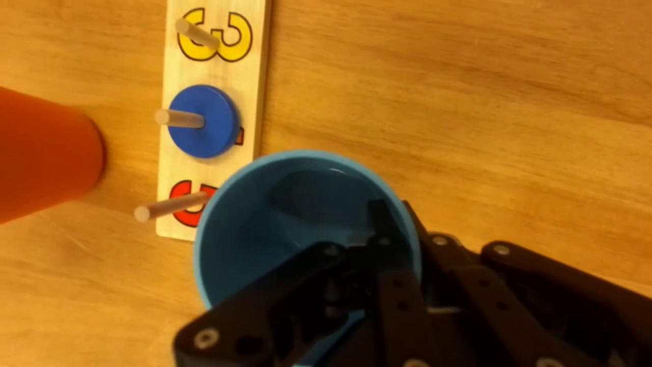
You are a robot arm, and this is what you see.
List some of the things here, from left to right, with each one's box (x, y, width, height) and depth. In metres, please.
1. orange cup: [0, 87, 104, 136], 0.187 m
2. wooden number peg board: [156, 0, 115, 241], 0.195 m
3. blue disc: [168, 85, 72, 74], 0.196 m

